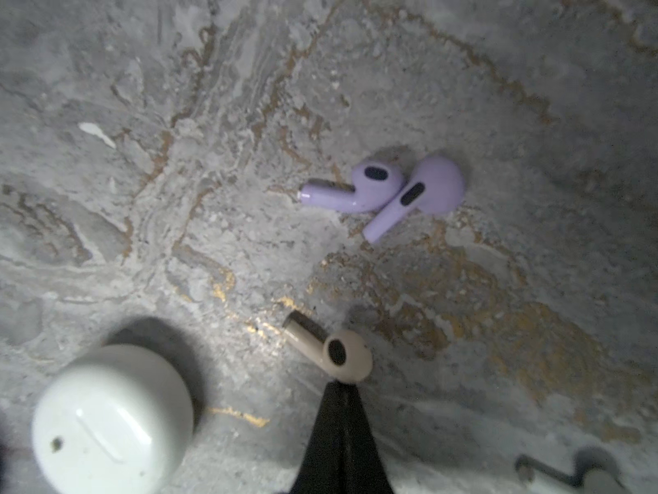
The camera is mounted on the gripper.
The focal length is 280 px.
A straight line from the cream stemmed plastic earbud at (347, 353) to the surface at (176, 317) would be 2.5 inches long.
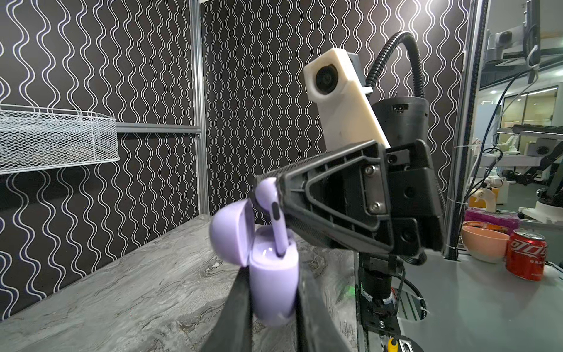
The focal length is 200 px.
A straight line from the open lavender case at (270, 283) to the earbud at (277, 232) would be 0.7 inches long.
